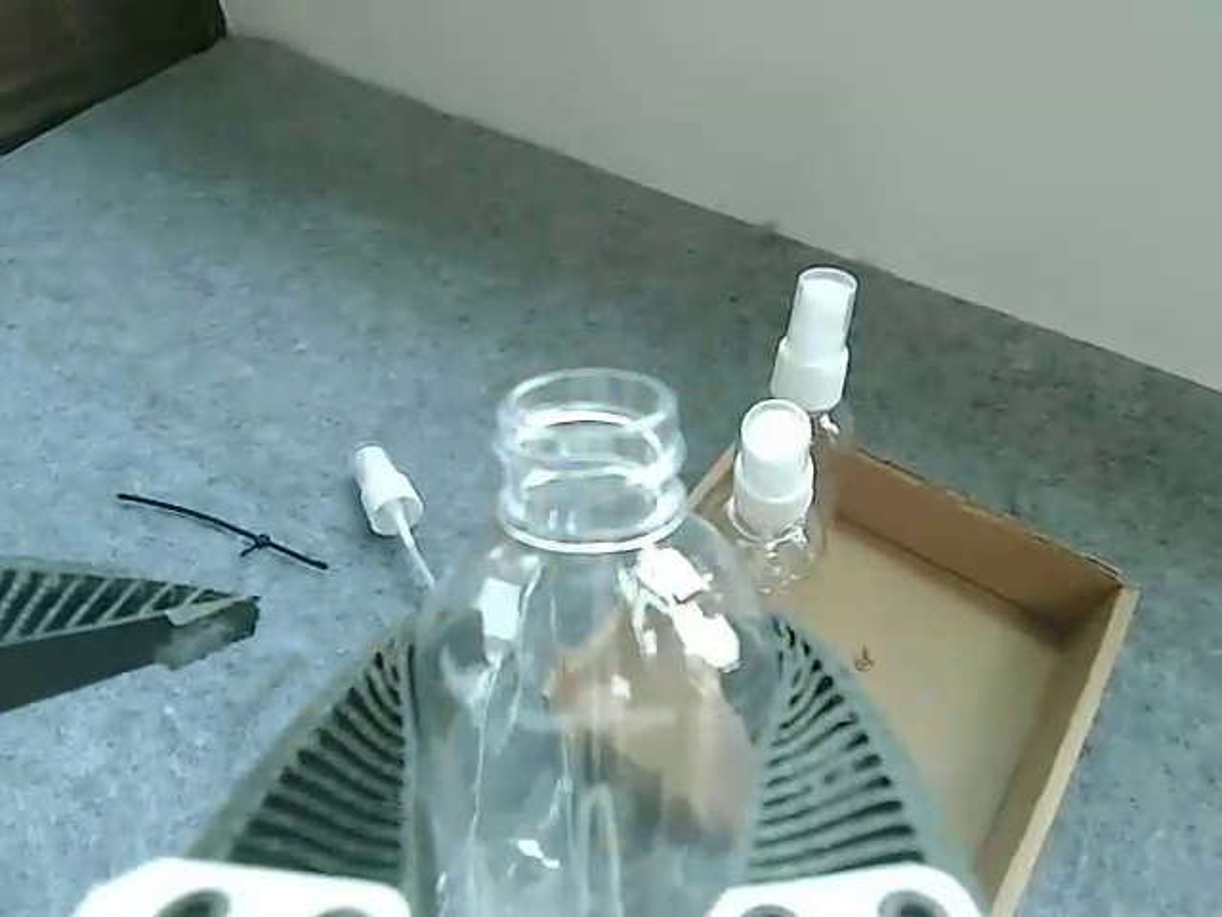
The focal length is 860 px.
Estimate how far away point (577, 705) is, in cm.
9.8
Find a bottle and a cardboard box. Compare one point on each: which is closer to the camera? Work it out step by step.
Bottle: pixel (596, 660), depth ≈ 9.8 cm
Cardboard box: pixel (982, 631), depth ≈ 34.0 cm
Depths: 9.8 < 34.0
Closer to the camera: bottle
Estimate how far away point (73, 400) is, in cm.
42.6
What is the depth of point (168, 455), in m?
0.403
